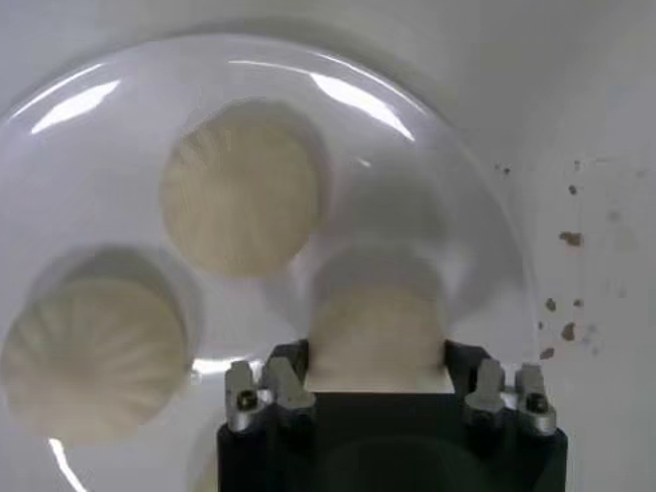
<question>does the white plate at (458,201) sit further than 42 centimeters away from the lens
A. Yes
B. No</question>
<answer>B</answer>
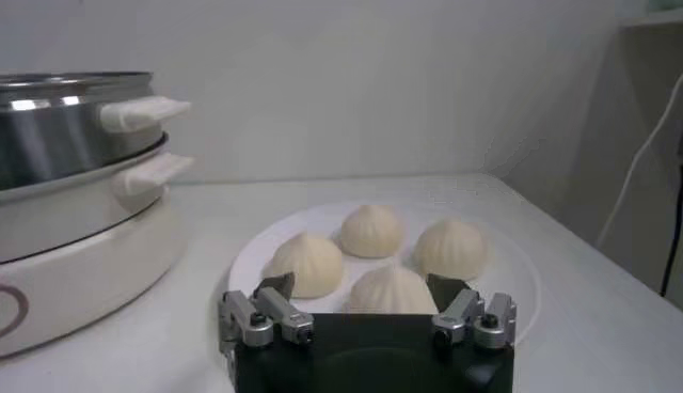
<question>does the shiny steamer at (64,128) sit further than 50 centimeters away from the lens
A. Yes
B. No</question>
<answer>B</answer>
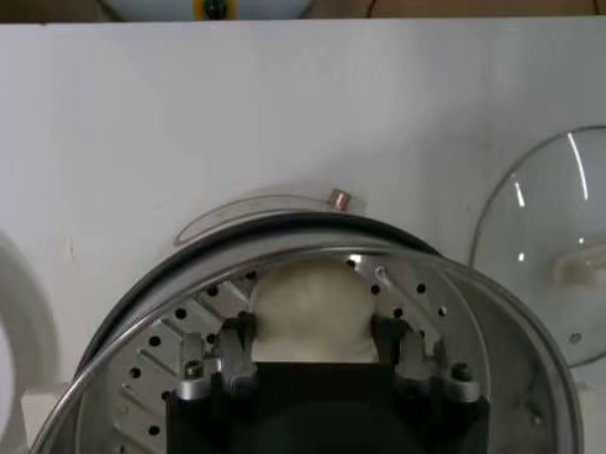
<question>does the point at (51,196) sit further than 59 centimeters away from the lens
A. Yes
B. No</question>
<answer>B</answer>
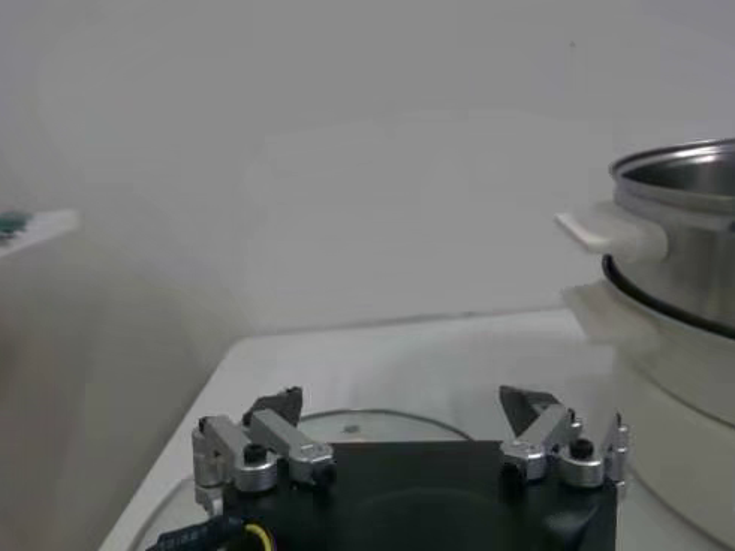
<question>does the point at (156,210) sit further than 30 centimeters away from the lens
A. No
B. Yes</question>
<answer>B</answer>
